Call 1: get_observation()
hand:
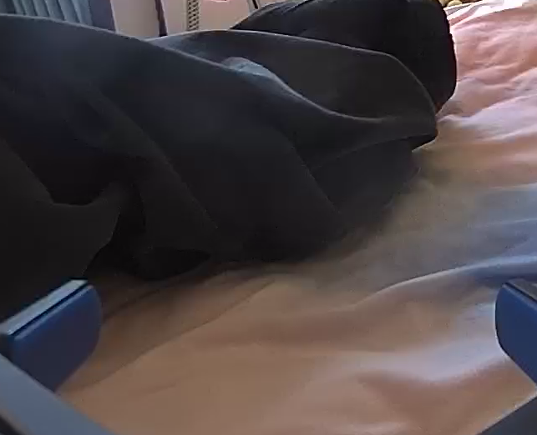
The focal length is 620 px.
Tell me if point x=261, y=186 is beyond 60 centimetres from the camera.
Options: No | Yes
No

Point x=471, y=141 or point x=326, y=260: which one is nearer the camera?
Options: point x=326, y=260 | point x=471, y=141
point x=326, y=260

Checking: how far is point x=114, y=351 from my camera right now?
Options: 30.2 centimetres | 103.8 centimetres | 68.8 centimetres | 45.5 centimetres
30.2 centimetres

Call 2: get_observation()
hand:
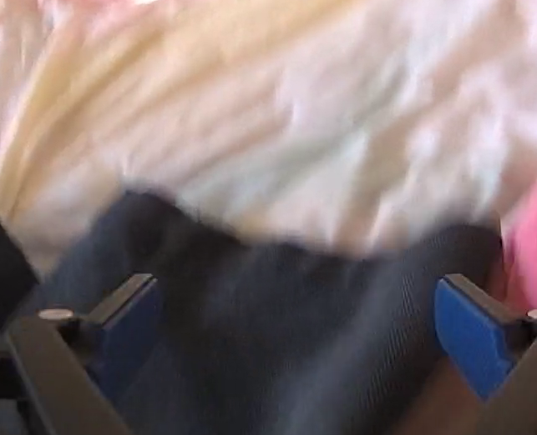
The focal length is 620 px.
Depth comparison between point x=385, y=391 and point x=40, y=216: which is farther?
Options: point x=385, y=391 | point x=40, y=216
point x=40, y=216

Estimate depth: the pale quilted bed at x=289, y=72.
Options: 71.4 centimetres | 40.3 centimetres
40.3 centimetres

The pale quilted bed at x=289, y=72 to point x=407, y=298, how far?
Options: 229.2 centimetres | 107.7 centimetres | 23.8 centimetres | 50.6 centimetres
23.8 centimetres

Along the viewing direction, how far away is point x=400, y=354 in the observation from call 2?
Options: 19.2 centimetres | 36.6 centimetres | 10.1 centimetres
19.2 centimetres

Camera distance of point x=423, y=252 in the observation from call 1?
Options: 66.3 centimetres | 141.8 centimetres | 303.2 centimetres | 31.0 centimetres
31.0 centimetres

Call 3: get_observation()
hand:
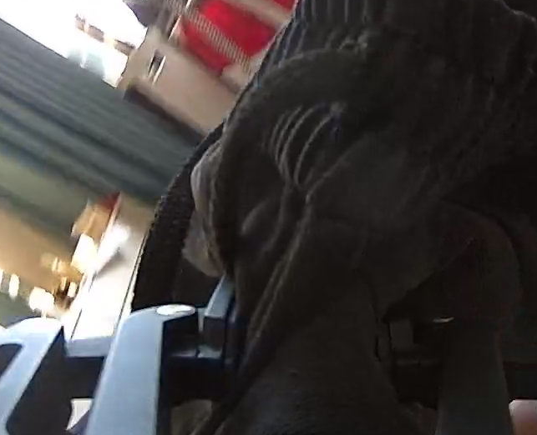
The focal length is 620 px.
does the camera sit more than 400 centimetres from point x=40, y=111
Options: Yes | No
No

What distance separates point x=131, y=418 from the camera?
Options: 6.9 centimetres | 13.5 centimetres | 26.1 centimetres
6.9 centimetres

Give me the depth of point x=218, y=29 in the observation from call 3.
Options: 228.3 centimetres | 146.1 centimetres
146.1 centimetres

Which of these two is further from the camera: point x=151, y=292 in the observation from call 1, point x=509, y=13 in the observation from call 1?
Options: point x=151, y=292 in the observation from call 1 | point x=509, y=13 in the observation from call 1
point x=509, y=13 in the observation from call 1

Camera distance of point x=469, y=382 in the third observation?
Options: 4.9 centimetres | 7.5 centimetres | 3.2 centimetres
7.5 centimetres

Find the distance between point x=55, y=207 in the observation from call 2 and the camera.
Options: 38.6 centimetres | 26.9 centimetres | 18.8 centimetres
38.6 centimetres

